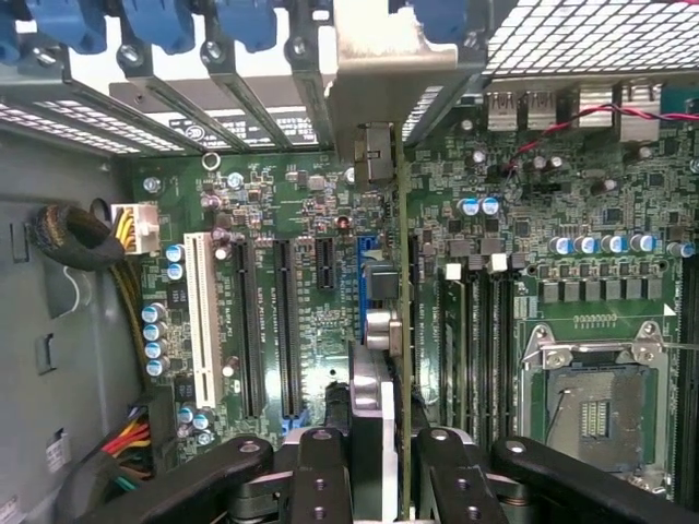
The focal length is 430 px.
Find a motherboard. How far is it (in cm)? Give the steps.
Pixel: (547, 255)
Endpoints: (143, 271), (680, 311)
Span in the image = sqrt((680 - 143)^2 + (311 - 271)^2) = 538 px
True span: about 27.5 cm
Distance from the camera = focal length * true span / span in the image = 430 * 27.5 / 538 = 22.0 cm
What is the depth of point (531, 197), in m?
0.212
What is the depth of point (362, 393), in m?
0.116
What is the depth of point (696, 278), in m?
0.213
